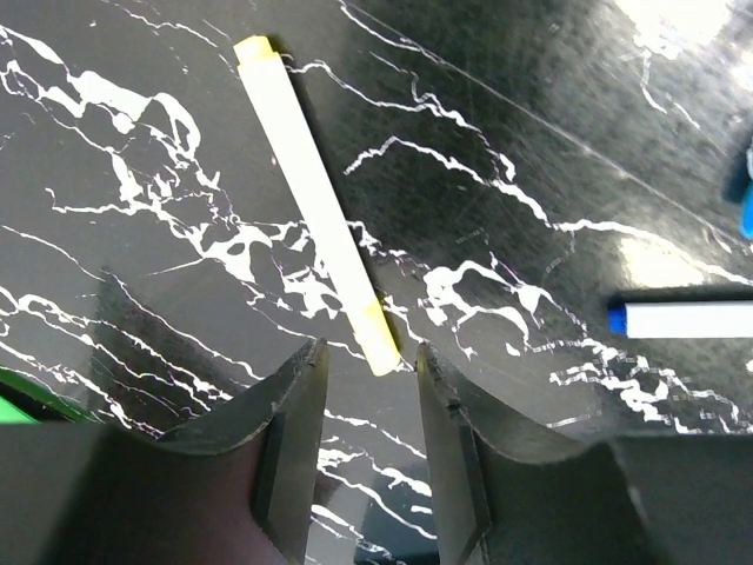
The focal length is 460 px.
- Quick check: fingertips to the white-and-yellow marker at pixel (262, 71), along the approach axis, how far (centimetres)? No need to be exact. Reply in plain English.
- In the gripper's forward direction, the gap from the tips to the white-and-yellow marker at pixel (262, 71) measures 5 cm.
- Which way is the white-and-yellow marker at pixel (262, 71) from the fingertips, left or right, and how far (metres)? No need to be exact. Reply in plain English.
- To be in line with the white-and-yellow marker at pixel (262, 71), the fingertips should slide 0.03 m left.
